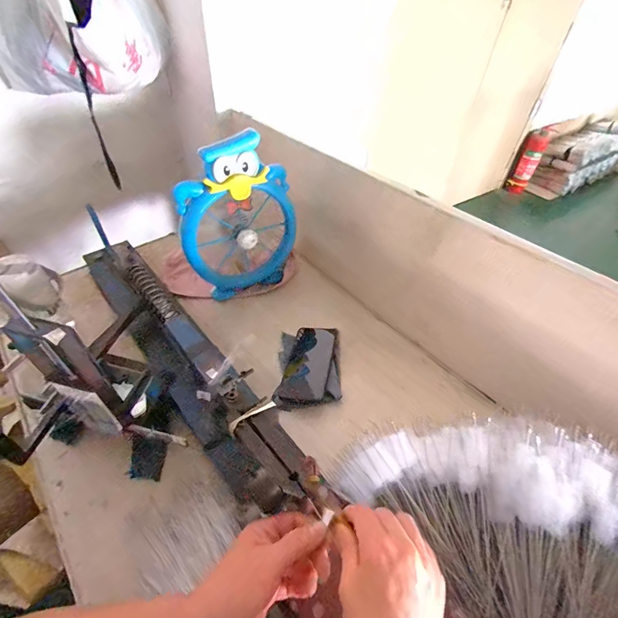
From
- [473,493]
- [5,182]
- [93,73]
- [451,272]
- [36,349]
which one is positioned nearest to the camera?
[36,349]

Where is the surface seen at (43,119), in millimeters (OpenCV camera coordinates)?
(-688, -491, 904)

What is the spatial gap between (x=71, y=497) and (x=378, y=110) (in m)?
1.862

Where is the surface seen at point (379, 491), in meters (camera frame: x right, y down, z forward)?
(0.086, 0.224, 0.430)

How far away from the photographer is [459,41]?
5.368 ft

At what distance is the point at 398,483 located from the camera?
16.87 inches

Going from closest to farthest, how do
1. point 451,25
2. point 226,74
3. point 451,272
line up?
1. point 451,272
2. point 226,74
3. point 451,25

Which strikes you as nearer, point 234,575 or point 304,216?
point 234,575

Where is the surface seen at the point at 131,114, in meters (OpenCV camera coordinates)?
(-0.512, -0.561, 1.011)

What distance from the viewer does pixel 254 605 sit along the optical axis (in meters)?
0.280

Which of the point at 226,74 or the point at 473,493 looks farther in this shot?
the point at 226,74

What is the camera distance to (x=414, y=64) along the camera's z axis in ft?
5.289

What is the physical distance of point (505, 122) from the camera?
2.247 meters

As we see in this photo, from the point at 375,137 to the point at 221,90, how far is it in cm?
119.8

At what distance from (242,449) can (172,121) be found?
3.659ft

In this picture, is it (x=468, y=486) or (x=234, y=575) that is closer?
(x=234, y=575)

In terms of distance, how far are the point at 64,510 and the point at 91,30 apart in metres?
0.768

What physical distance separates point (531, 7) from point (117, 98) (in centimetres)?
202.2

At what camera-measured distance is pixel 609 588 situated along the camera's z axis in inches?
14.67

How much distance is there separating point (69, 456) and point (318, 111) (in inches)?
48.08

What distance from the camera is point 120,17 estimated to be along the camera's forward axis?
2.145ft

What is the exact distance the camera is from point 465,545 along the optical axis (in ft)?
1.316

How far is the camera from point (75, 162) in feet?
3.598
